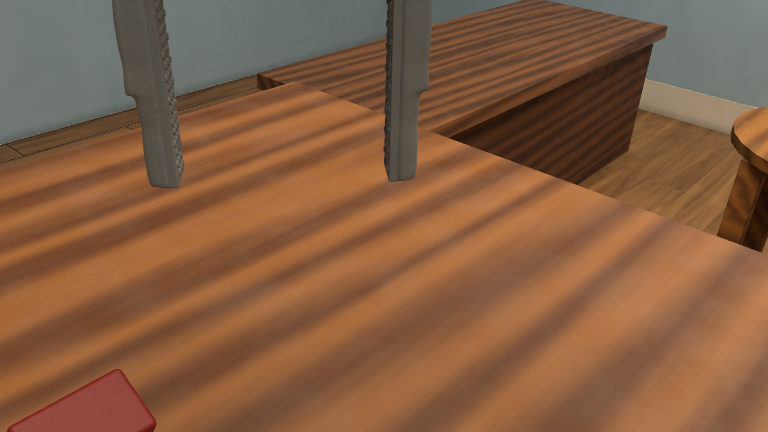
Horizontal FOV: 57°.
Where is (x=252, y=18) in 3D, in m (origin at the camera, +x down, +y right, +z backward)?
(-0.844, -0.562, -3.007)

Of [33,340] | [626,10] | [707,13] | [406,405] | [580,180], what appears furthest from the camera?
[626,10]

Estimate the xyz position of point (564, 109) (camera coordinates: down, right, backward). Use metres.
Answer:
(-0.306, 0.519, -2.022)

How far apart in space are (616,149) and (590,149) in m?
0.238

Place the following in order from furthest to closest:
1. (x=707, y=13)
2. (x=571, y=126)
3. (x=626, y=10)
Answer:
(x=626, y=10)
(x=707, y=13)
(x=571, y=126)

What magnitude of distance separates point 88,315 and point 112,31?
2.413 m

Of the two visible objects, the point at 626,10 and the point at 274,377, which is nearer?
the point at 274,377

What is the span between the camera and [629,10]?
2842 millimetres

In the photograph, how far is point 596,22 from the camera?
2.334 meters

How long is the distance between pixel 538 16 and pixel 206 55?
53.40 inches

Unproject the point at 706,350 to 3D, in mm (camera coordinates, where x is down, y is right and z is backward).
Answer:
(75, 180, -393)

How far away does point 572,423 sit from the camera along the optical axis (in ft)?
1.118

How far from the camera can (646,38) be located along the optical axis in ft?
7.309

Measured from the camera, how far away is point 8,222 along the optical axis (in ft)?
1.570

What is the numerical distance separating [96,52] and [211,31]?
503 mm

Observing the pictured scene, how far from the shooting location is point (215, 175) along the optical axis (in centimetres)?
55.2

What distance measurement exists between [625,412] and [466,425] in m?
0.081

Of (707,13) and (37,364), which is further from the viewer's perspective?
(707,13)

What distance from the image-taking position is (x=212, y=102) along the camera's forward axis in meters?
2.811

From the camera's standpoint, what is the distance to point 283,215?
19.79 inches

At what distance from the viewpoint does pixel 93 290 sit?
41.6 cm

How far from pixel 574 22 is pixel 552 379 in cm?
215.3

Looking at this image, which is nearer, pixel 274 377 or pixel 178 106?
pixel 274 377
